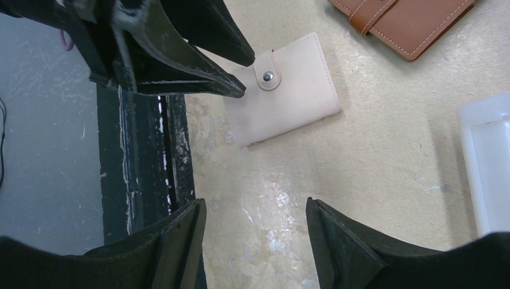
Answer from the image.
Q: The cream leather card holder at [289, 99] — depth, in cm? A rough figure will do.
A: 24 centimetres or so.
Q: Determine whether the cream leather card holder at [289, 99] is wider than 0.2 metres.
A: no
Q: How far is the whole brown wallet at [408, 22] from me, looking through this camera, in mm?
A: 198 millimetres, roughly.
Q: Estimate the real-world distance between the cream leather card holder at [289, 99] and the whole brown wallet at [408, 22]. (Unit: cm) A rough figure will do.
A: Straight line: 11 centimetres.
